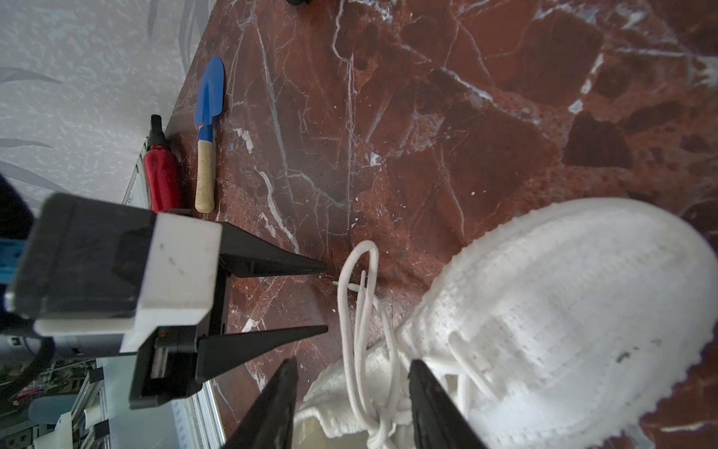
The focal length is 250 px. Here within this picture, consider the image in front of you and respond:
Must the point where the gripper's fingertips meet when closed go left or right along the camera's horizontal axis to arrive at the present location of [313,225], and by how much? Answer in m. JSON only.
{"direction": "left", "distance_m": 0.034}

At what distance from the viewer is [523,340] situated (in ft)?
0.388

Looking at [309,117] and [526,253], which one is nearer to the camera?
[526,253]

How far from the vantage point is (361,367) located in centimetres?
12.2

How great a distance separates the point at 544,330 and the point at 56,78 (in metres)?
0.669

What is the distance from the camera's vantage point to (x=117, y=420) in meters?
0.557

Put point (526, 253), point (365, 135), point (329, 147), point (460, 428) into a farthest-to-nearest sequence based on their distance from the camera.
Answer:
point (329, 147)
point (365, 135)
point (526, 253)
point (460, 428)

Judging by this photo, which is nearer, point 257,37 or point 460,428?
point 460,428

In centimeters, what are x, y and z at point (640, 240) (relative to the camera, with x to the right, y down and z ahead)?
(11.0, 0.5, 9.5)

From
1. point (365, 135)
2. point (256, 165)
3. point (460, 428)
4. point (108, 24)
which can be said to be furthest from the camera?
point (108, 24)

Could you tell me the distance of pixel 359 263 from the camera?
0.678ft

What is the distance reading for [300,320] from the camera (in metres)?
0.243

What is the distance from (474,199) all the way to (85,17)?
570 millimetres

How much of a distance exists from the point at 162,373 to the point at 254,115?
257 millimetres

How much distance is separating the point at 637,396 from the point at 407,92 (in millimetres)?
191

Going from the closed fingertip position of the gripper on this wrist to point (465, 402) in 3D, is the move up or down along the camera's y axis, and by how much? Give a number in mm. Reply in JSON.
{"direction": "down", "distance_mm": 24}

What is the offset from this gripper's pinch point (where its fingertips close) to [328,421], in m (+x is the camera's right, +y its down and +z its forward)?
(-0.010, 0.042, 0.034)

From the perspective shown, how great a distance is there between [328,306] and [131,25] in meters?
0.509

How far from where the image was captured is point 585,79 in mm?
130

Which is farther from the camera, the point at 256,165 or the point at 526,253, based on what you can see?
the point at 256,165

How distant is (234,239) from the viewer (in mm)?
160

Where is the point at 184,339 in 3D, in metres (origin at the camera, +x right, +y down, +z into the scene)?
(-0.089, 0.057, 0.137)

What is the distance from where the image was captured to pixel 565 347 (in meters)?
0.108

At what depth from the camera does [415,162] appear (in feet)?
0.596

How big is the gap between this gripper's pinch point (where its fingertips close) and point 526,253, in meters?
0.091

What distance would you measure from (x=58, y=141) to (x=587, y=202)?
28.74 inches

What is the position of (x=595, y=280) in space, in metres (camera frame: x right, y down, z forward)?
(0.102, 0.021, 0.105)
